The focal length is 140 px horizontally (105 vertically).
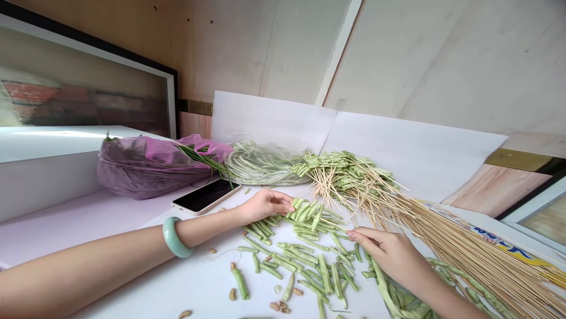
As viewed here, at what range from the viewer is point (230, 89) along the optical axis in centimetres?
58.3

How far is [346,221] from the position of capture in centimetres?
35.9

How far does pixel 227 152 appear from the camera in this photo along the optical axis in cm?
46.9

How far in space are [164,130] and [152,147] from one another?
1.701 ft

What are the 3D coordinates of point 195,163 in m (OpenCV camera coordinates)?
(-0.217, 0.013, 0.339)

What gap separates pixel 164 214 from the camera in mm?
270

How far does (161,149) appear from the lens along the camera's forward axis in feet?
0.84

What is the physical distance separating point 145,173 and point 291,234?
1.081 feet

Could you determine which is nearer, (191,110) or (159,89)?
(159,89)

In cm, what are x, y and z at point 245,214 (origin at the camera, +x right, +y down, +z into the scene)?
(-6.5, 12.6, 24.0)

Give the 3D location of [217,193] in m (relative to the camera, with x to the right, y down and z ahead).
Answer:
(-0.239, 0.165, 0.501)

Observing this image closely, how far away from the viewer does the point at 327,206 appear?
1.303ft

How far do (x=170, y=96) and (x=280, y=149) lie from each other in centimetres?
55.5

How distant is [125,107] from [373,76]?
35.11 inches

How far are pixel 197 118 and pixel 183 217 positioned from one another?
1.973 ft

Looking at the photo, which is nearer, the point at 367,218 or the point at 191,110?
the point at 367,218

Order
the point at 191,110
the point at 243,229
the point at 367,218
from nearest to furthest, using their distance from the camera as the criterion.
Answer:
the point at 243,229 → the point at 367,218 → the point at 191,110

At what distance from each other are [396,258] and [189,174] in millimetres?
435

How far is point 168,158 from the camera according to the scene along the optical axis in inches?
11.47

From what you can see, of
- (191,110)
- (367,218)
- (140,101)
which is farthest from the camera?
(191,110)

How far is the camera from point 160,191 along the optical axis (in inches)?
12.27

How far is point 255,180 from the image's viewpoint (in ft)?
1.42
